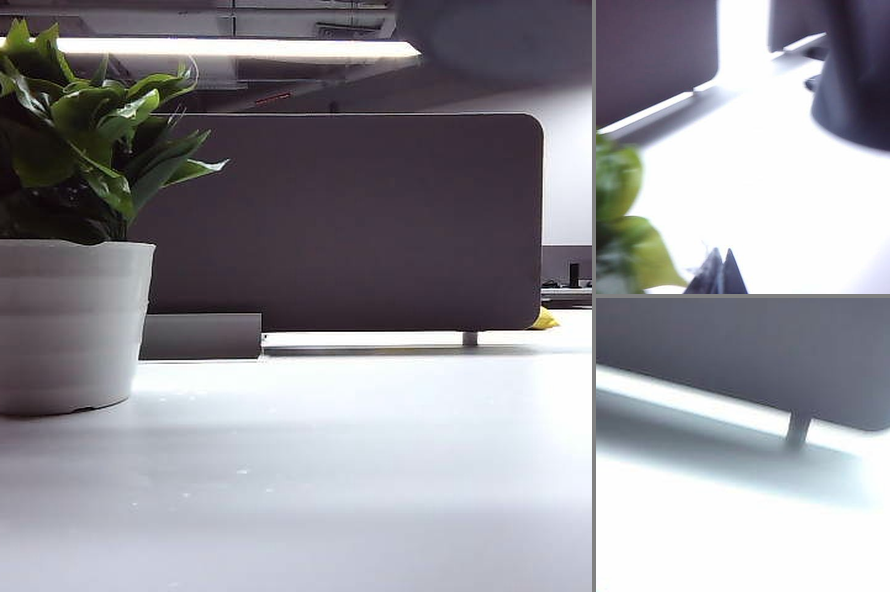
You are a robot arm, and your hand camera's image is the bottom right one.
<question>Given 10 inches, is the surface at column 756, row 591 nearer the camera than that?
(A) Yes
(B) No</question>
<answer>B</answer>
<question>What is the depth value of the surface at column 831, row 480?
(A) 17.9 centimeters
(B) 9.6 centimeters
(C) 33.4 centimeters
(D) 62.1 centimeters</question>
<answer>D</answer>
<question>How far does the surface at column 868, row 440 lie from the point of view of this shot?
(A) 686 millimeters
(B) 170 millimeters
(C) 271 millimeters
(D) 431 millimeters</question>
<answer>A</answer>
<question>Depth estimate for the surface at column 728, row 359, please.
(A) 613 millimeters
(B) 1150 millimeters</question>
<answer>A</answer>
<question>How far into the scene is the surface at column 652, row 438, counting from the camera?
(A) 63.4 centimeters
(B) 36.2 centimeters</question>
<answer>A</answer>
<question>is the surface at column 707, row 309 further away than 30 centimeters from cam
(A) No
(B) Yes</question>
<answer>B</answer>
